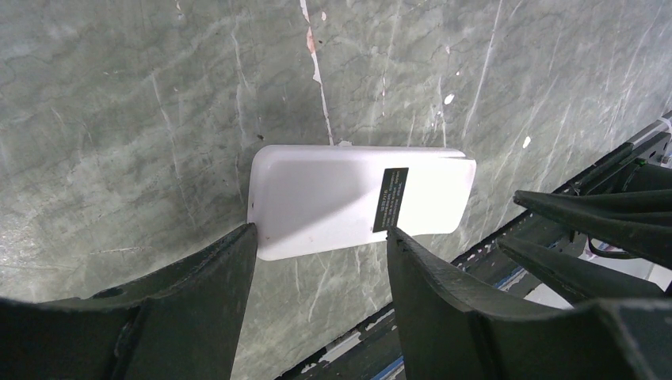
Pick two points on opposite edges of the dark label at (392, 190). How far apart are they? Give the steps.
Real size ≈ 3.5 cm
Edges: (383, 230), (397, 168)
Apparent size = √((397 - 383)² + (230 - 168)²) = 64 px
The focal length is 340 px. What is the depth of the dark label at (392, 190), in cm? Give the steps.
Depth = focal length × real size / apparent size = 340 × 3.5 / 64 = 18.6 cm
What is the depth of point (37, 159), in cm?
11.4
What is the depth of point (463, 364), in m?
0.062
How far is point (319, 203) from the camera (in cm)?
16.1
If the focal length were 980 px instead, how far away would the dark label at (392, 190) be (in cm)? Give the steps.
Depth = focal length × real size / apparent size = 980 × 3.5 / 64 = 53.6 cm
